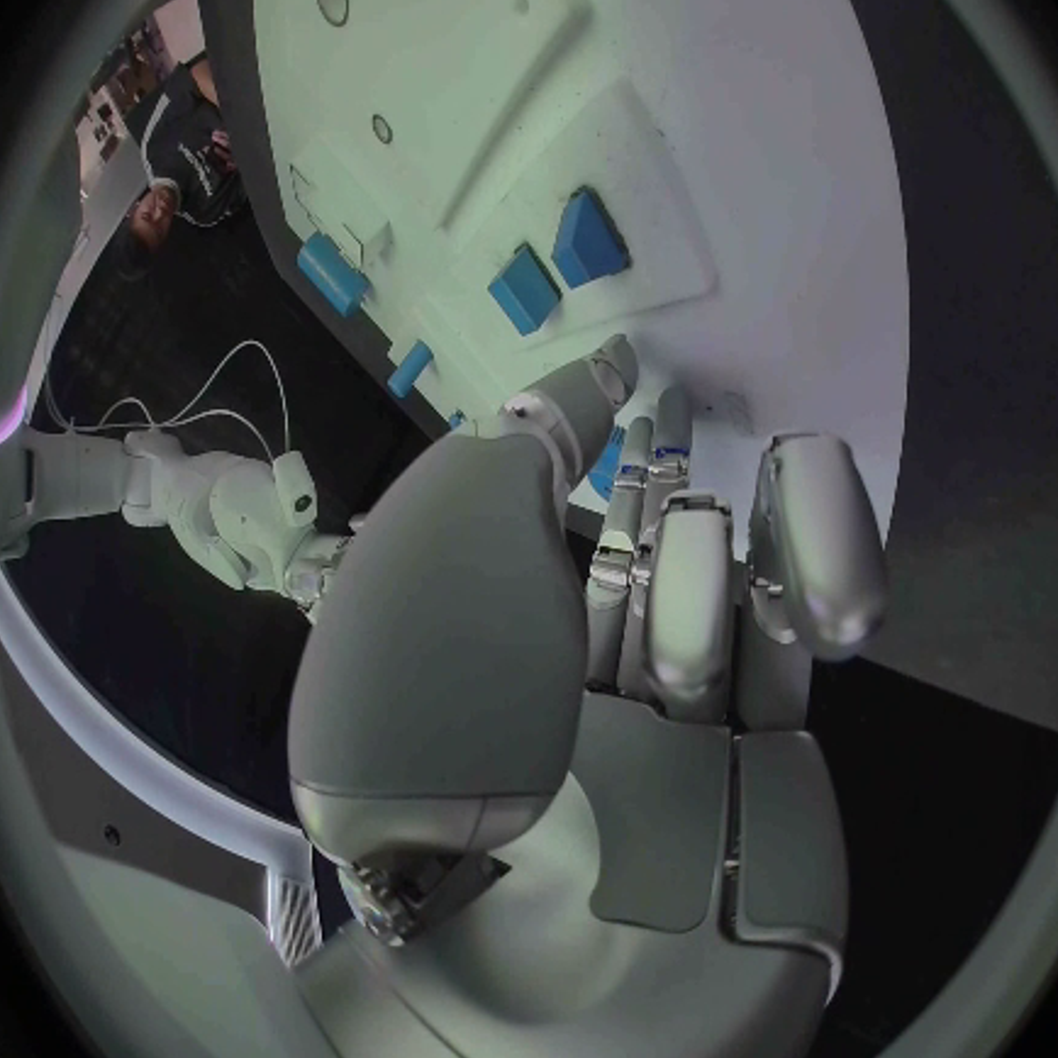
Suppose you list the objects from nearest to farthest relative to the camera. Is the blue cylinder at (403, 376) listed earlier than the blue block at (525, 291)? Answer: no
Does the blue cylinder at (403, 376) fail to be farther from the camera than the blue block at (525, 291)? Answer: no
